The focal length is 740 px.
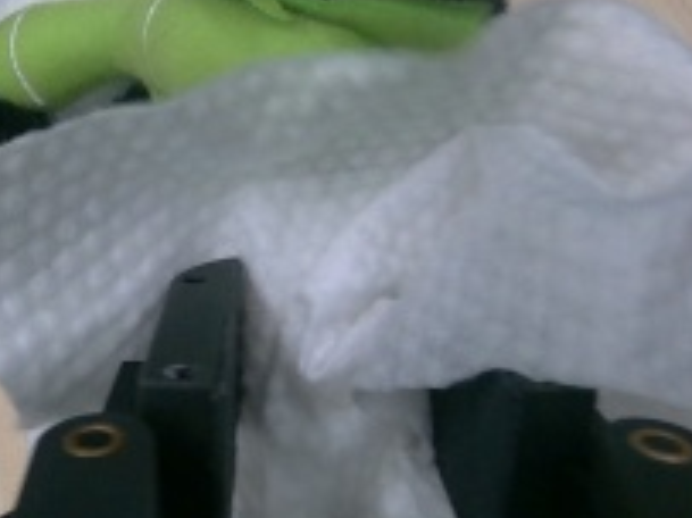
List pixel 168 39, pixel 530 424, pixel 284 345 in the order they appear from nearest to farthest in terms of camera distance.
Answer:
pixel 530 424, pixel 284 345, pixel 168 39

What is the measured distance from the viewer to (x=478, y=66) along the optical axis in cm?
10.6

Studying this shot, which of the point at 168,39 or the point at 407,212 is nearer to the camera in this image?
the point at 407,212

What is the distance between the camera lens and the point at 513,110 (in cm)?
10.5

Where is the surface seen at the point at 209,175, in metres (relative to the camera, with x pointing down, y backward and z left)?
(-0.012, -0.105, 0.020)

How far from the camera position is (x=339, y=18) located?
12.4cm

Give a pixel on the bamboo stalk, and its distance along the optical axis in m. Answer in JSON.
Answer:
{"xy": [202, 39], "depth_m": 0.122}

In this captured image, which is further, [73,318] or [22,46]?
[22,46]

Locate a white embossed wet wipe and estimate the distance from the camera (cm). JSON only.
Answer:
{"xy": [356, 199], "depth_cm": 10.3}

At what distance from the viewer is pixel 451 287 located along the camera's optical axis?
0.092m

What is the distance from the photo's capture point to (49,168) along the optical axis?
0.094m

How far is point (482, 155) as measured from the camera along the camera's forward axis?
0.326 feet

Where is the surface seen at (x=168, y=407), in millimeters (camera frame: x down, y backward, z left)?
(15, -72, 18)

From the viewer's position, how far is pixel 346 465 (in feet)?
0.311

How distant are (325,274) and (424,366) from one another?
1.7cm

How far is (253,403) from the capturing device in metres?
0.096
